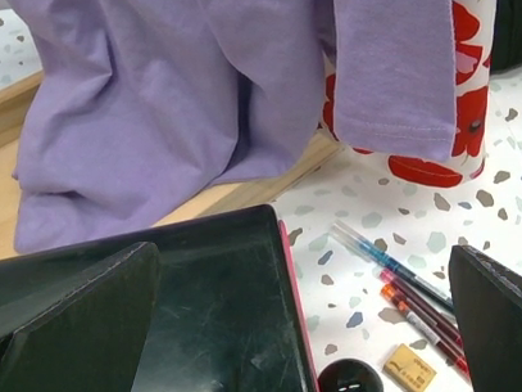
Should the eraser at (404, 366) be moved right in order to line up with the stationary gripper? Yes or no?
no
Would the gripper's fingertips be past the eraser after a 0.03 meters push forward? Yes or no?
no
